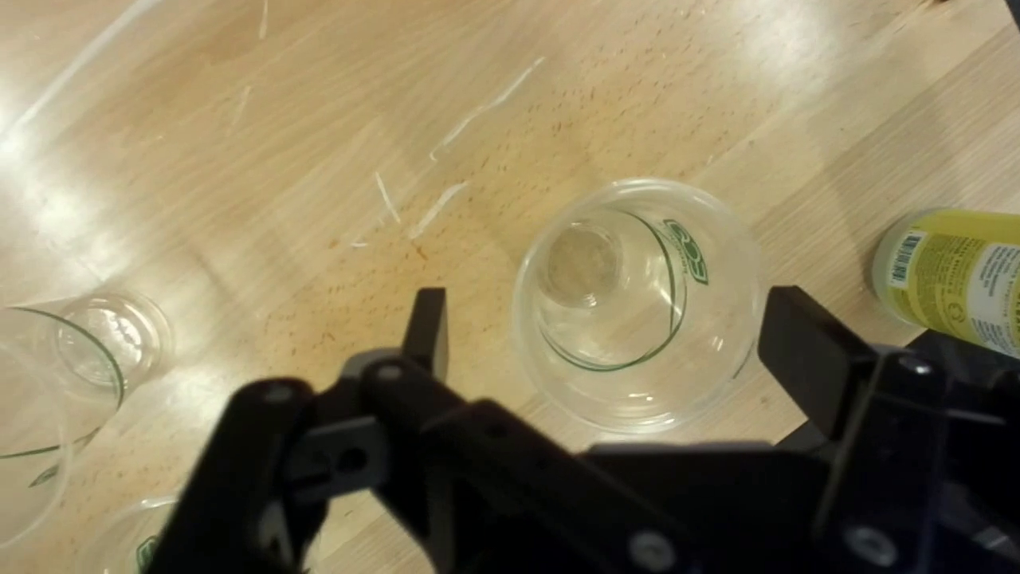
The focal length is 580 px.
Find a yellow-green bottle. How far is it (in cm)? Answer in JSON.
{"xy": [952, 275], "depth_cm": 28.4}
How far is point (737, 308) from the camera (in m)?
0.337
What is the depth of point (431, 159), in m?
0.303
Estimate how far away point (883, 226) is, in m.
0.336
